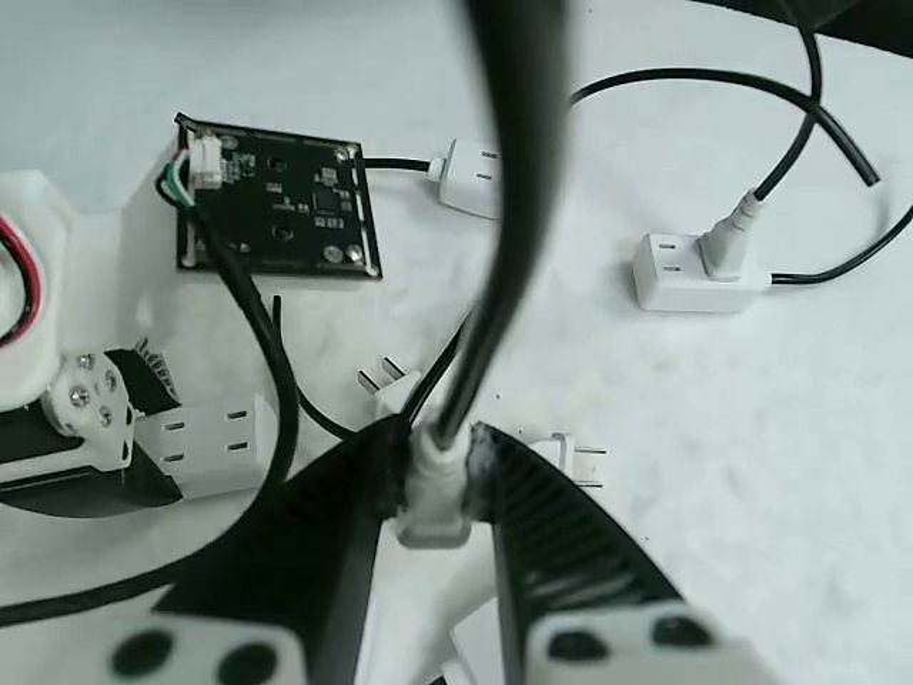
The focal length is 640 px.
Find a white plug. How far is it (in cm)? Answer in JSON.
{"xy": [467, 174], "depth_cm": 28.0}
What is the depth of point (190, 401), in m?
0.249
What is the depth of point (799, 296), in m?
0.280
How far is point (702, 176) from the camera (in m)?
0.313
